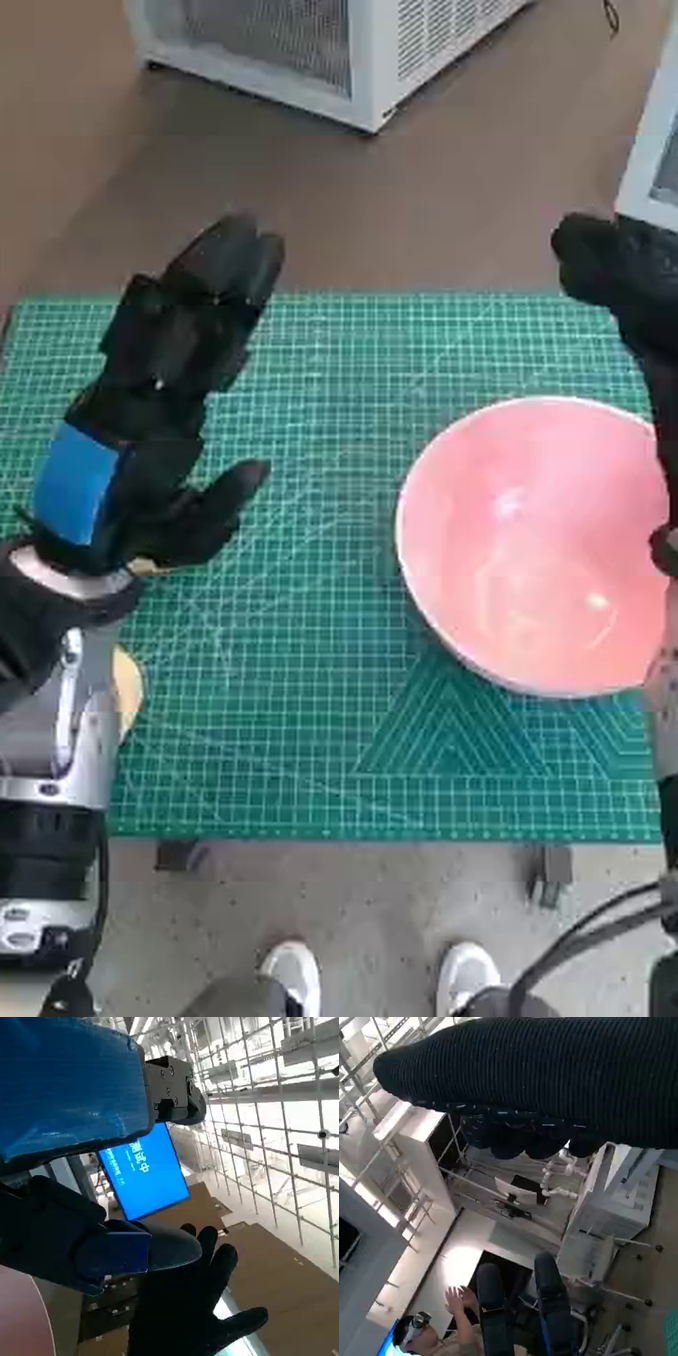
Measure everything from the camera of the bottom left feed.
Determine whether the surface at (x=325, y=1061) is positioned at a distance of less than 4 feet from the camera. no
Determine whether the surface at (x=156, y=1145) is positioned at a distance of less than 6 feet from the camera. yes
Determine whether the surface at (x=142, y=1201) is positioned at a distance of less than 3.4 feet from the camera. no
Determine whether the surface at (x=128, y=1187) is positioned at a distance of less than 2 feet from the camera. no
